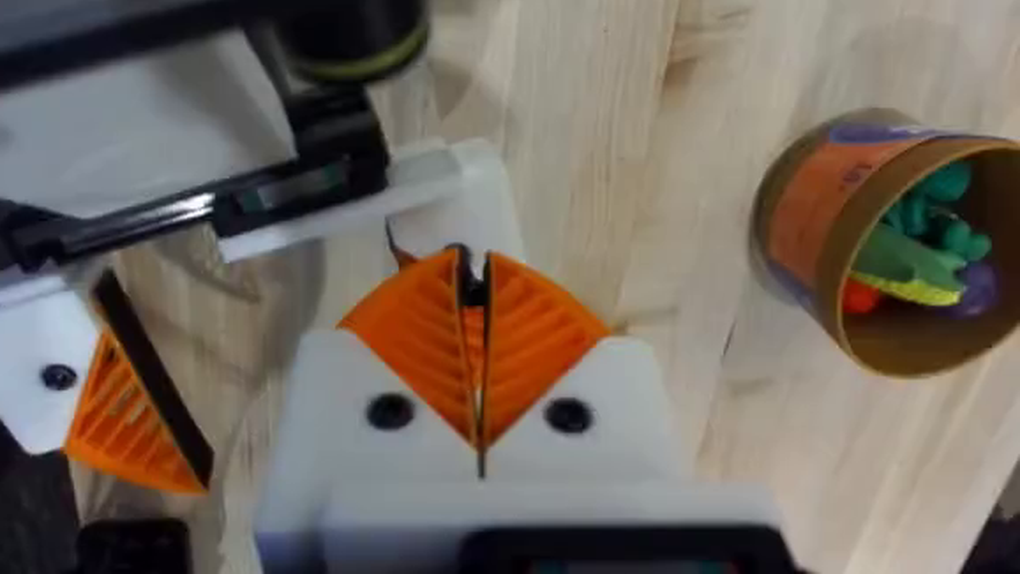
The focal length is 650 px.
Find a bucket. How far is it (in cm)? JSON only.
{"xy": [840, 175], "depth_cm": 36.0}
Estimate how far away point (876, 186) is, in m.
0.334
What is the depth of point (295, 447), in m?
0.132
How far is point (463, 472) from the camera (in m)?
0.129
